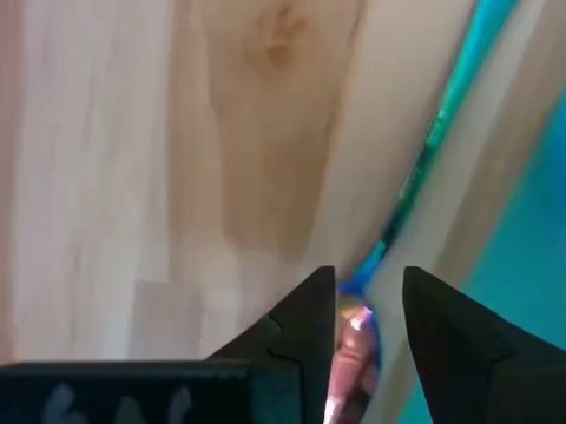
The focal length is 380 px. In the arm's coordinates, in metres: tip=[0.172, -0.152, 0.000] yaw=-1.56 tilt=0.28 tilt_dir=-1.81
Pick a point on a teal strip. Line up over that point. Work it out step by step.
Teal strip: pixel (356, 324)
Where the gripper would land: (359, 263)
Error right in the image ≈ 0.000 m
Error up in the image ≈ -0.024 m
Image right, in the arm's axes = (cos(yaw), sin(yaw)) = (cos(-1.56), sin(-1.56)) = (0.011, -1.000)
Image up, in the arm's axes = (-sin(yaw), cos(yaw)) = (1.000, 0.011)
Move = error right × image right + error up × image up = 0.000 × (0.011, -1.000) + (-0.024) × (1.000, 0.011) = (-0.024, 0.000) m
Goal = tip + move = (0.172, -0.152) + (-0.024, 0.000) = (0.148, -0.152) m
Distance to move = √((-0.024)² + 0.000²) = 0.024 m
Already lined up (within 0.02 m)? 0.024 ≥ 0.02, so no
